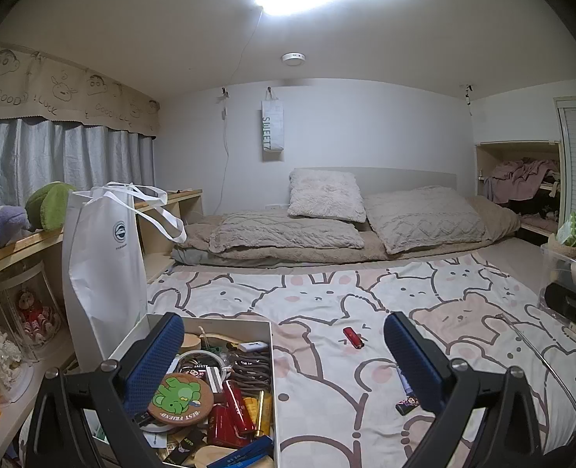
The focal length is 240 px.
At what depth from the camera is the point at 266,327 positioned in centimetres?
43.3

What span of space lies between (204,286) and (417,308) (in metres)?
0.699

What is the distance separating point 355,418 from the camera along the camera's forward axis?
0.295m

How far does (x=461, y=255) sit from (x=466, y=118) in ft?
3.723

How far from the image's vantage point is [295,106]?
126.7 cm

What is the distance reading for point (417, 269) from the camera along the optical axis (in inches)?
33.00

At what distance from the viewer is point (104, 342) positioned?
0.995 ft

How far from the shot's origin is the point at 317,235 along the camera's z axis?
3.401 ft

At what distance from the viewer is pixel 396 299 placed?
2.182 feet

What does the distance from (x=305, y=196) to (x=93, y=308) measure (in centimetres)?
100.4

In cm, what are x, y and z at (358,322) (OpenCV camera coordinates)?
(18.6, 23.0, 57.5)

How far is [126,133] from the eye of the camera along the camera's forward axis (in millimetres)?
968

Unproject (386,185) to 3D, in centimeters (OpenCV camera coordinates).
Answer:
(60.8, -30.2, 137.7)

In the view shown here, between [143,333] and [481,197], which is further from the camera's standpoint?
[481,197]

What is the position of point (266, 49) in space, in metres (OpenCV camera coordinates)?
(-0.092, -0.853, 0.859)

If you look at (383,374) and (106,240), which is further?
(383,374)

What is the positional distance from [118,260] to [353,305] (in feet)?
2.028

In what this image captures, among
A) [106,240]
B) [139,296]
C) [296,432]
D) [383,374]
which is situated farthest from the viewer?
[139,296]

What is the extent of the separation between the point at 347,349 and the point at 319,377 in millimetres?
105

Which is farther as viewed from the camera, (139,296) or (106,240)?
(139,296)

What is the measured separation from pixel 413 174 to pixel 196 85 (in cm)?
144.5

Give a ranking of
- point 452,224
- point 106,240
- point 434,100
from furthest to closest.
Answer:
point 434,100 → point 452,224 → point 106,240

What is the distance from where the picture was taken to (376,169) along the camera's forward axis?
53.46 inches
